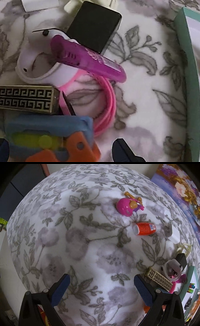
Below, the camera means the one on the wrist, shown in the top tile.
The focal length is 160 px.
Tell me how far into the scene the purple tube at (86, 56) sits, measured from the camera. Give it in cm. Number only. 10.8
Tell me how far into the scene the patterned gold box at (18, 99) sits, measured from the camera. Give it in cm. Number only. 11.2
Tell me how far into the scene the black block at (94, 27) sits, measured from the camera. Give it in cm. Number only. 14.4
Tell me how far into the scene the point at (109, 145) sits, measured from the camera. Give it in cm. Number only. 13.5
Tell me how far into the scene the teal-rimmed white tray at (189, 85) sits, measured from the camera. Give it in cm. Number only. 15.6
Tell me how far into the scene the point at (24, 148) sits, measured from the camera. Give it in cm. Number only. 10.4
